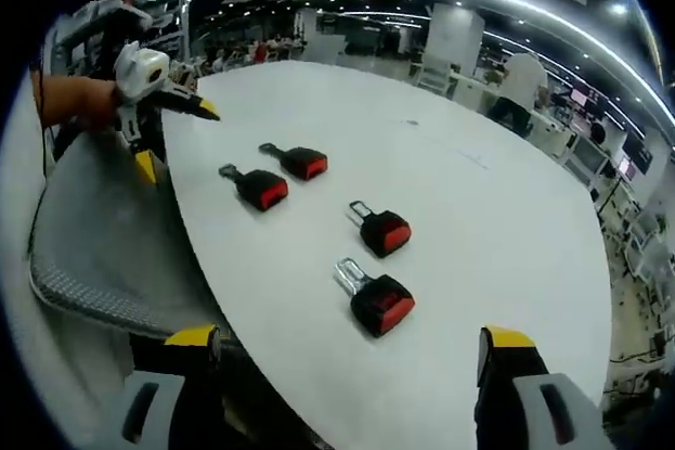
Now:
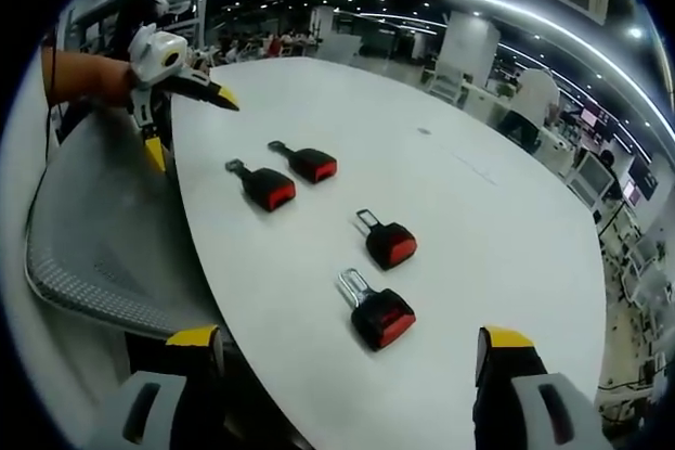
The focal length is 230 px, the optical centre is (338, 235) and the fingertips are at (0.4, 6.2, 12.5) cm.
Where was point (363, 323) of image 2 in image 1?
[362, 311]
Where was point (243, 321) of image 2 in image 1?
[242, 320]
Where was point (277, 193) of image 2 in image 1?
[270, 192]
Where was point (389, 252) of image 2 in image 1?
[383, 239]
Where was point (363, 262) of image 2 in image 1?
[358, 251]
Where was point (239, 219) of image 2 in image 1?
[235, 220]
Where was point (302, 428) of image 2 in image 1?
[308, 419]
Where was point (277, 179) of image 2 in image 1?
[270, 179]
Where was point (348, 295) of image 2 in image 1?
[345, 284]
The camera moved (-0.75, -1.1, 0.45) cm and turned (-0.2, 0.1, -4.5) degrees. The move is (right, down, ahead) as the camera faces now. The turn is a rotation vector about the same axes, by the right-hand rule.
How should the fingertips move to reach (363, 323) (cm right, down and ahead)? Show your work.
Same point in image 1: (362, 311)
Lens distortion: too large to triangulate
Estimated depth ≈ 20.2 cm
Right of the camera ≈ 2.3 cm
Down from the camera ≈ 8.2 cm
Offset = (right, down, depth) - fingertips = (2.3, 8.2, 20.2) - (0.4, 6.2, 12.5) = (1.9, 2.0, 7.7) cm
Would the fingertips close on that exact spot? no
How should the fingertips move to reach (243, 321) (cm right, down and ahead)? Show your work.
Same point in image 1: (242, 320)
Lens distortion: too large to triangulate
Estimated depth ≈ 20.3 cm
Right of the camera ≈ -9.5 cm
Down from the camera ≈ 8.6 cm
Offset = (right, down, depth) - fingertips = (-9.5, 8.6, 20.3) - (0.4, 6.2, 12.5) = (-9.9, 2.4, 7.8) cm
Would the fingertips close on that exact spot? no
